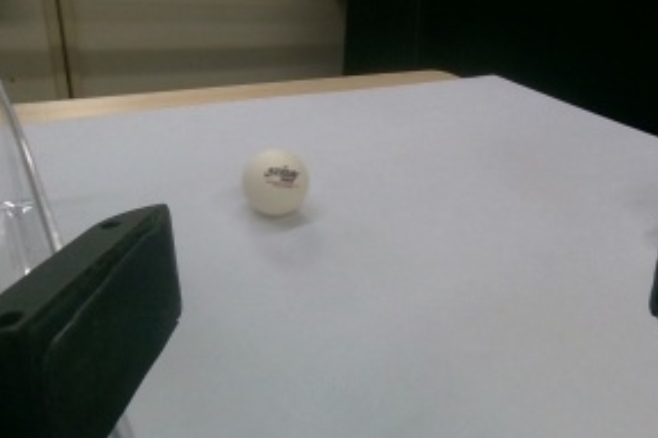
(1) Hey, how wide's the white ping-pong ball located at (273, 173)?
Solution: Approximately 3.7 cm.
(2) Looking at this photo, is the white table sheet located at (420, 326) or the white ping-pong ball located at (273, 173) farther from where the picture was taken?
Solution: The white ping-pong ball, by depth.
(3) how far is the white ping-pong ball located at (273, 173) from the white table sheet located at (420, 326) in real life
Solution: About 11.7 cm.
